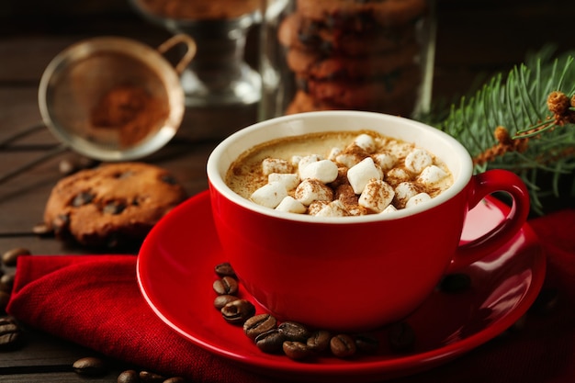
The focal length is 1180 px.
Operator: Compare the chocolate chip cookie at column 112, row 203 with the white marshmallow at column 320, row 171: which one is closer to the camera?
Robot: Measured from the camera, the closer of the chocolate chip cookie at column 112, row 203 and the white marshmallow at column 320, row 171 is the white marshmallow.
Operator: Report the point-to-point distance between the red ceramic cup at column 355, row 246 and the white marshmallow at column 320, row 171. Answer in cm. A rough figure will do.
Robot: The vector from the red ceramic cup at column 355, row 246 to the white marshmallow at column 320, row 171 has a length of 4 cm.
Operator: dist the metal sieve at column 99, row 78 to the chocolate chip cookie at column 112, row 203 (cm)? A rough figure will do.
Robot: The direct distance between the metal sieve at column 99, row 78 and the chocolate chip cookie at column 112, row 203 works out to 14 cm.
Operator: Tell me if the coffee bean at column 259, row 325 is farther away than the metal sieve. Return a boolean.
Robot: False
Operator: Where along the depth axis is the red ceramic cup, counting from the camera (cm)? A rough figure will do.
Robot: Measured from the camera, the red ceramic cup is 42 cm away.
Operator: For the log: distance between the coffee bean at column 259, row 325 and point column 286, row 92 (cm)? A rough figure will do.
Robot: The coffee bean at column 259, row 325 and point column 286, row 92 are 22 cm apart.
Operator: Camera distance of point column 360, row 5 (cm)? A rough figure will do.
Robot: Relative to the camera, point column 360, row 5 sits at a depth of 58 cm.
